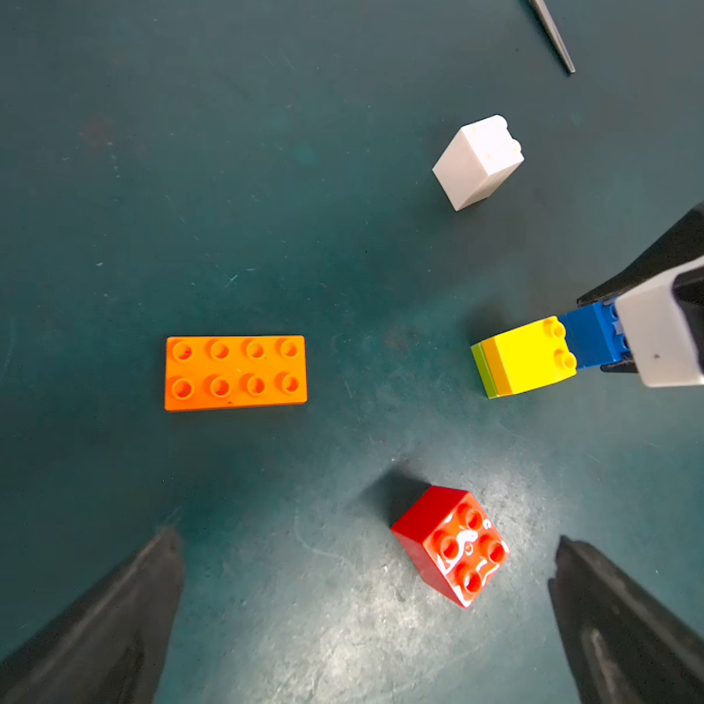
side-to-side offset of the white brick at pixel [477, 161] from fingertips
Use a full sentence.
The lateral move that lines the hand up with the white brick at pixel [477, 161] is 6.3 cm right.
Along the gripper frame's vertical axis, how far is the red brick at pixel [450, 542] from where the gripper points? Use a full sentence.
For the arm to point straight at the red brick at pixel [450, 542], its up/down shift in the gripper's own frame is 5.7 cm down.
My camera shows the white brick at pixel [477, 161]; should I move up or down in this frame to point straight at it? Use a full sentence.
To be aimed dead at the white brick at pixel [477, 161], I should move in my camera view up.
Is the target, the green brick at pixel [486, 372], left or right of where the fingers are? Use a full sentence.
The lateral correction needed for the green brick at pixel [486, 372] is to the right.
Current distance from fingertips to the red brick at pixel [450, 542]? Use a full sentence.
The red brick at pixel [450, 542] is located 8.3 cm from the end effector's fingertips.
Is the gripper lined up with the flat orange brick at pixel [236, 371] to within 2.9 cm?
No
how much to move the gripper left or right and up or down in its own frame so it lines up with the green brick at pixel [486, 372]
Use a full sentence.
The alignment correction needed for the green brick at pixel [486, 372] in gripper coordinates is 6.7 cm right and 2.9 cm down.
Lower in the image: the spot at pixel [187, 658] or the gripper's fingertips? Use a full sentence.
The spot at pixel [187, 658] is lower in the image.
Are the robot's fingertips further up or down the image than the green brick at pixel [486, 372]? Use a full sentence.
The robot's fingertips are further down in the image.
